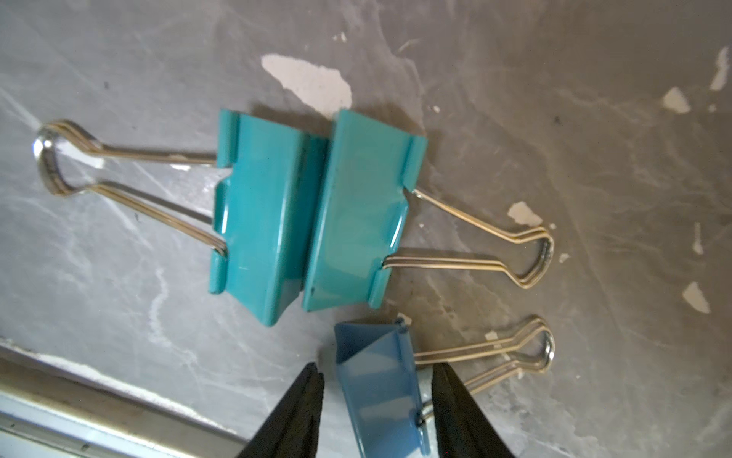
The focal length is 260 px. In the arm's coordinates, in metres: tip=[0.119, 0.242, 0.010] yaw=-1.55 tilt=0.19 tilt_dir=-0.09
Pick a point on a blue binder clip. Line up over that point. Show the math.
Blue binder clip: at (377, 361)
Spot straight below the gripper: (375, 377)
Error right in the picture ~ 0.001 m
Error up in the picture ~ 0.011 m
Picture right, in the arm's axes = (cos(yaw), sin(yaw)) = (cos(-1.55), sin(-1.55)) = (0.021, -1.000)
Picture up, in the arm's axes = (-sin(yaw), cos(yaw)) = (1.000, 0.021)
Move = error right * picture right + error up * picture up = 0.001 * (0.021, -1.000) + 0.011 * (1.000, 0.021) = (0.011, -0.001) m
New position = tip + move = (0.119, 0.242) + (0.011, -0.001) = (0.130, 0.241) m
Distance to move = sqrt(0.011**2 + (-0.001)**2) = 0.011 m
Already lined up (within 0.02 m)? 0.011 < 0.02, so yes
